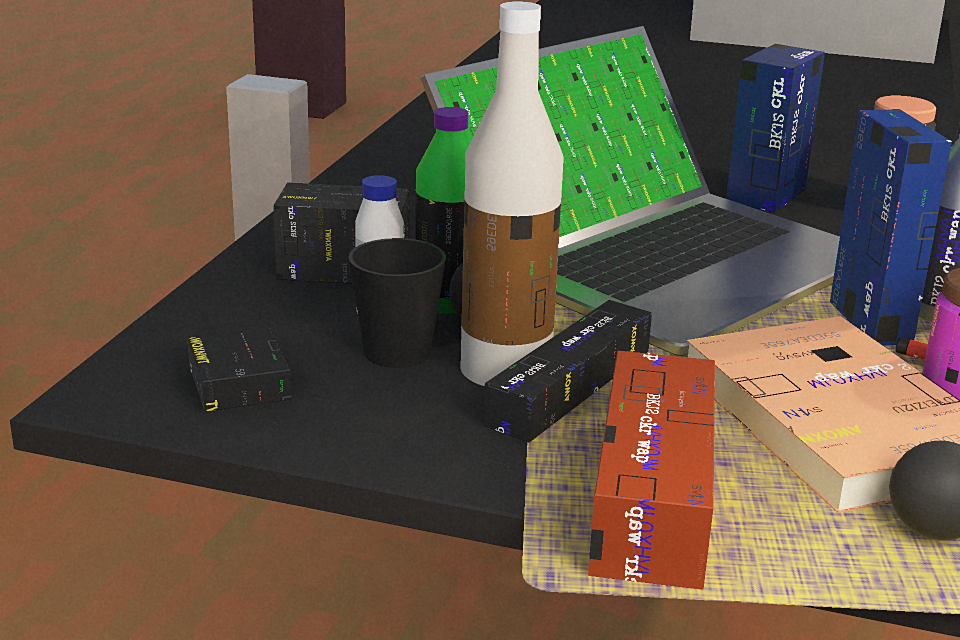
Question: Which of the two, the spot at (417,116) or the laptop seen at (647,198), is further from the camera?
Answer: The spot at (417,116)

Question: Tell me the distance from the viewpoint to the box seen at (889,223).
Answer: 1.1 metres

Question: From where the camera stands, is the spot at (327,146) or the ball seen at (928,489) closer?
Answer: The ball seen at (928,489)

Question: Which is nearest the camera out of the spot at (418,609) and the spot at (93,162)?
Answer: The spot at (418,609)

